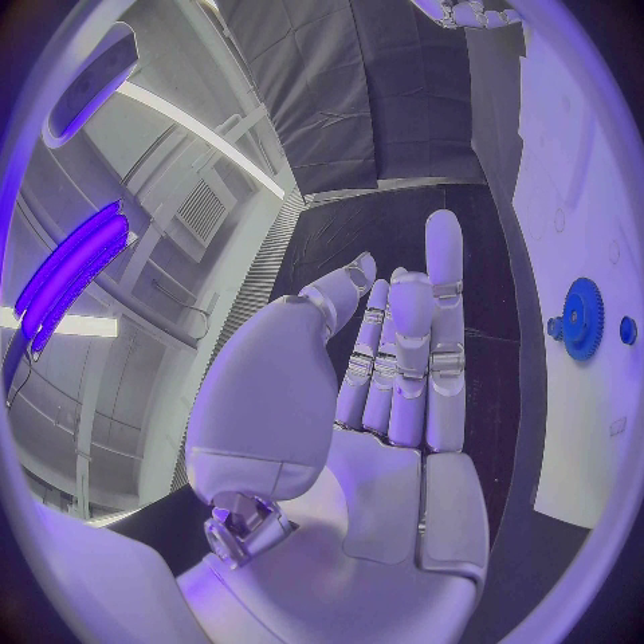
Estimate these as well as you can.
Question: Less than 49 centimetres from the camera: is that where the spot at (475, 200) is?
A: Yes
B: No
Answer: B

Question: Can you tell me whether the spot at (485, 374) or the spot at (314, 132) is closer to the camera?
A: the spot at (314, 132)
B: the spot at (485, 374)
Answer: B

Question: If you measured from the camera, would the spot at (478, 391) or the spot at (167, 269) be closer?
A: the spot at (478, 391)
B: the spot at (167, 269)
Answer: A

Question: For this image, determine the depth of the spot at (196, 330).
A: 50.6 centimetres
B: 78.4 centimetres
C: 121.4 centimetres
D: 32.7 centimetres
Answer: C

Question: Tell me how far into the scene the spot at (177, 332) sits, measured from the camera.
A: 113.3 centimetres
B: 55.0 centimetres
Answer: A

